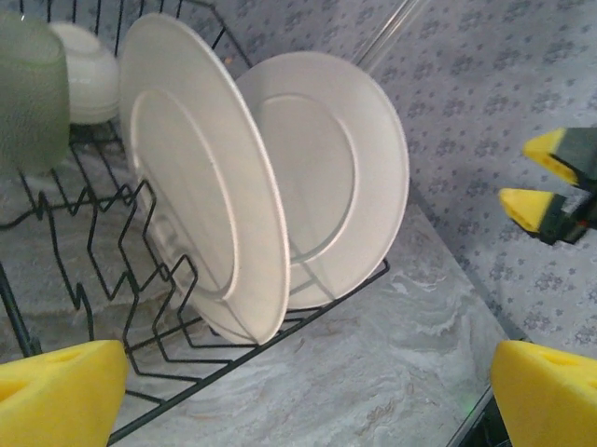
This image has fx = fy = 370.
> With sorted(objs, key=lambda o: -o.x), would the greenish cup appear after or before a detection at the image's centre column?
After.
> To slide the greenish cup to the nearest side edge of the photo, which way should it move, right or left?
Left.
